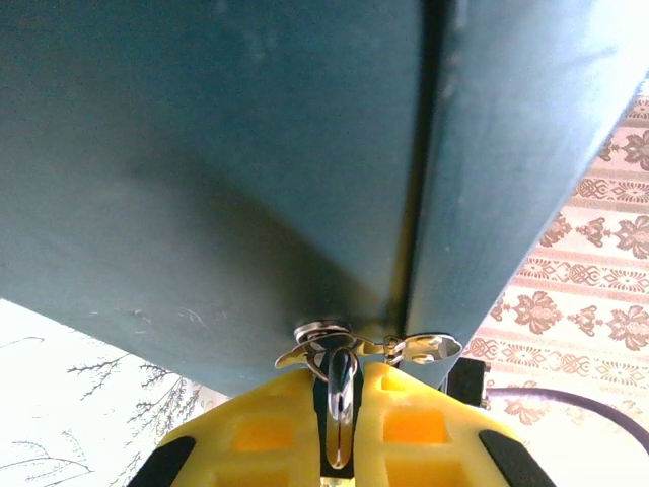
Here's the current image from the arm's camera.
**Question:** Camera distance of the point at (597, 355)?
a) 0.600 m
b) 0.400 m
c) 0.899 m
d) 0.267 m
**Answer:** a

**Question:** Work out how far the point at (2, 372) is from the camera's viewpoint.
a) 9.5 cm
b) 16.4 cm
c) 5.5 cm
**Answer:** a

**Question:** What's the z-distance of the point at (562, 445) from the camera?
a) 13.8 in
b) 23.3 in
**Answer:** b

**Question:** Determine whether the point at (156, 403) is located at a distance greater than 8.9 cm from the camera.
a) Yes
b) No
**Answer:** a

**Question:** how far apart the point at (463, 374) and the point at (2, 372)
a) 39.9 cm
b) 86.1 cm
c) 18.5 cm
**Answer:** c

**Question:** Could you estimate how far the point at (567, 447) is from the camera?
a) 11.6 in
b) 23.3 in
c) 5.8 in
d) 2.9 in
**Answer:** b

